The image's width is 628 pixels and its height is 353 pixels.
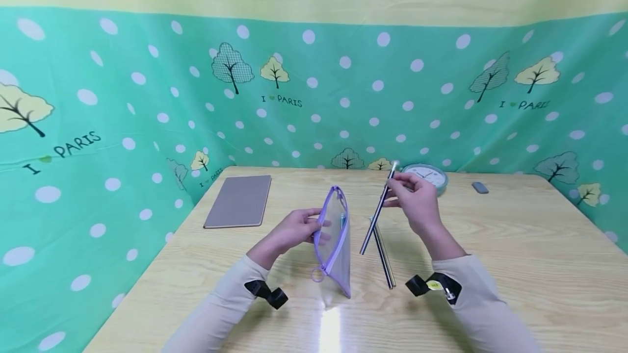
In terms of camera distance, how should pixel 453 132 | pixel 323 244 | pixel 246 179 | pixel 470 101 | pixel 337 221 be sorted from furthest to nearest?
pixel 246 179 > pixel 453 132 > pixel 470 101 > pixel 337 221 > pixel 323 244

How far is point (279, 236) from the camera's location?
0.385 metres

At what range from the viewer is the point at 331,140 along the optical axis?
0.673m

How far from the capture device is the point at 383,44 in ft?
1.582

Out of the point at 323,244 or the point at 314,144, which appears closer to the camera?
the point at 323,244

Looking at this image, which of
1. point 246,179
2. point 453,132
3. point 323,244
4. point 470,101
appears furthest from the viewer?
point 246,179

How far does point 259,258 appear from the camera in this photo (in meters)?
0.362

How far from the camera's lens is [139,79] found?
0.499 metres

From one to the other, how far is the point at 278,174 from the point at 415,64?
494 millimetres

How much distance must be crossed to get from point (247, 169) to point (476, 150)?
0.706 meters

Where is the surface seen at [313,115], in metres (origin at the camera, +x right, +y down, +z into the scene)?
(-0.010, -0.183, 0.622)

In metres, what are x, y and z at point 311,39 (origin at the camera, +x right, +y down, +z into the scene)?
(-0.014, -0.328, 0.492)

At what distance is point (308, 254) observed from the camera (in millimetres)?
507

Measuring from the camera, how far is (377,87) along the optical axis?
0.546m

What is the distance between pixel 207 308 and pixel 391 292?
0.318m

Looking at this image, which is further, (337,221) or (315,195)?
(315,195)

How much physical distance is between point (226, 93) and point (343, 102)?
1.020 ft

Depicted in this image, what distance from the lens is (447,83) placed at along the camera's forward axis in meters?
0.517

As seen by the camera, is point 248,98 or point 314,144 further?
point 314,144

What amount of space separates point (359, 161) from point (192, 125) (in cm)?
50.8

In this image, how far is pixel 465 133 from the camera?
24.86 inches

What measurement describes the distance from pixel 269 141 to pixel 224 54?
267 millimetres

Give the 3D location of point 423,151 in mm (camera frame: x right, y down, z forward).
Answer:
(314, -83, 674)
